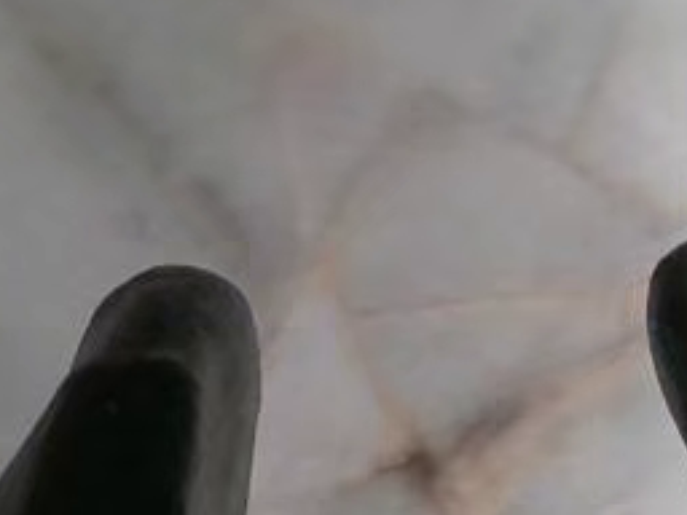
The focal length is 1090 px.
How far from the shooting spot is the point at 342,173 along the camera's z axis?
69.2 cm

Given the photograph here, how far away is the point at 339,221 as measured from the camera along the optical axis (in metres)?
0.683

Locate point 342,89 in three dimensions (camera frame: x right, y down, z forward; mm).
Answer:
(-1, -110, 711)

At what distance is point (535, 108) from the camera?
27.47 inches

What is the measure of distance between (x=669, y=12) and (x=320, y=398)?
0.344 m

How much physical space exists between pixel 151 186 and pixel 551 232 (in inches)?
10.06

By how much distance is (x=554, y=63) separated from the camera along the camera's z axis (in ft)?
2.320

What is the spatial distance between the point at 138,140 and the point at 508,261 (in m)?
0.252

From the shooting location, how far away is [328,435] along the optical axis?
65.2cm

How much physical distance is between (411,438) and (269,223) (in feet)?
0.528

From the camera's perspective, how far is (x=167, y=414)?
0.068 metres

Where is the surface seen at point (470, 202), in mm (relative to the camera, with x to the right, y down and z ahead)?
(80, -35, 683)

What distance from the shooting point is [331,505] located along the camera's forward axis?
0.643 m

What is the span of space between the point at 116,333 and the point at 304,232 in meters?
0.603

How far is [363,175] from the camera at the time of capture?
690mm

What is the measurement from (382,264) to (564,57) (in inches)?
7.24

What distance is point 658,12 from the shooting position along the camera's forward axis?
28.27 inches

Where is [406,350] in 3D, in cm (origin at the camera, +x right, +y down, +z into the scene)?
(3.8, 5.7, 66.2)
